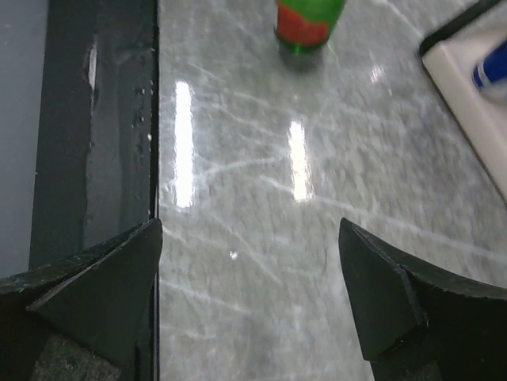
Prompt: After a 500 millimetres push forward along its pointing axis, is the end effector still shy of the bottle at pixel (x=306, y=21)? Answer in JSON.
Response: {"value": false}

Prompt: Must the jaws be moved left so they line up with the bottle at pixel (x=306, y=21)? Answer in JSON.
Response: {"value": false}

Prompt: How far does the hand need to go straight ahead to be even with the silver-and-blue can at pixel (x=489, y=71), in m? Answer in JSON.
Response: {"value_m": 0.20}

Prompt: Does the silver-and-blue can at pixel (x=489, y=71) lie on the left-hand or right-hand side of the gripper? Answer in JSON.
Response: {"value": "right"}

